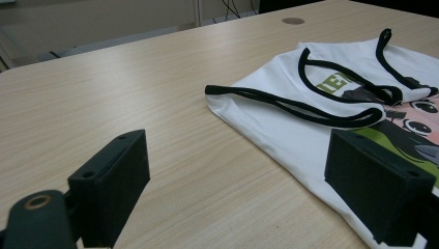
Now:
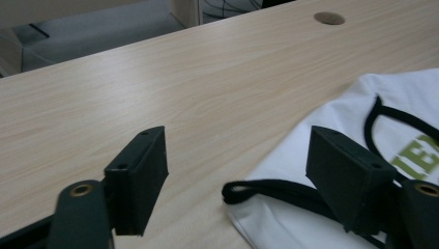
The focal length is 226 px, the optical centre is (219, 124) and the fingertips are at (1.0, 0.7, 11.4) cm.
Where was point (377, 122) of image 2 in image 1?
[310, 68]
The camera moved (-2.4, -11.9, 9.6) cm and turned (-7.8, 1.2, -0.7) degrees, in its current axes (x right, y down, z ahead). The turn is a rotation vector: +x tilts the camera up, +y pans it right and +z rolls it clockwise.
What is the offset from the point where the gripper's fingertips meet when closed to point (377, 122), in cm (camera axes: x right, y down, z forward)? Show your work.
In image 1: (310, 68)
Lens distortion: small
Without the rotation = (310, 68) rotated by (7.8, -1.2, 0.7) degrees = (309, 36)
Parallax in y = 36 − 122 = -86 px
Pixels from centre = 36 − 124 = -88 px
Depth = (focal length × move down − pixels from centre × move ahead) / parallax = (226 × (-11.9) − (-88) × 9.6) / (-86) = (-2689.4 − (-844.8)) / (-86) = -1844.6 / (-86) = 21.4 cm
Right of the camera ≈ 15.2 cm
Down from the camera ≈ -0.2 cm
Offset = (right, down, depth) − fingertips = (15.2, -0.2, 21.4) − (1.0, 0.7, 11.4) = (14.2, -0.9, 10.0) cm
Between the fingers? no
